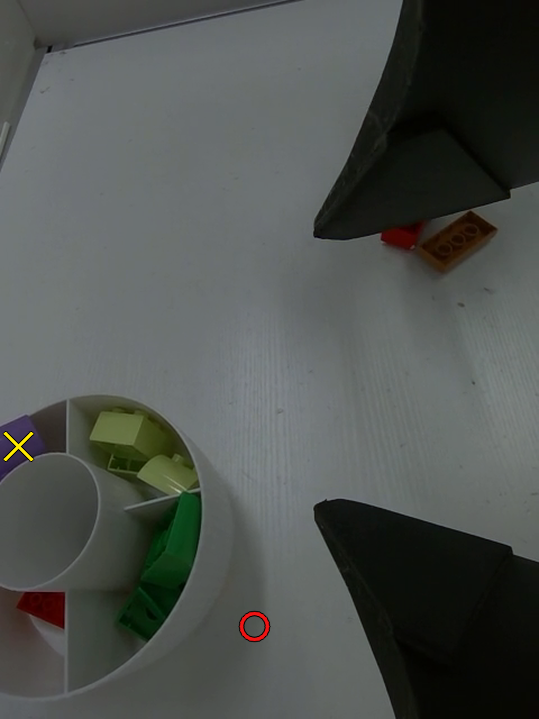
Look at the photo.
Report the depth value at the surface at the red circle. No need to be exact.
Roughly 0.27 m.

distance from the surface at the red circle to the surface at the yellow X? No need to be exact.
Somewhere around 0.18 m.

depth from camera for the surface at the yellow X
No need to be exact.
Looks like 0.25 m.

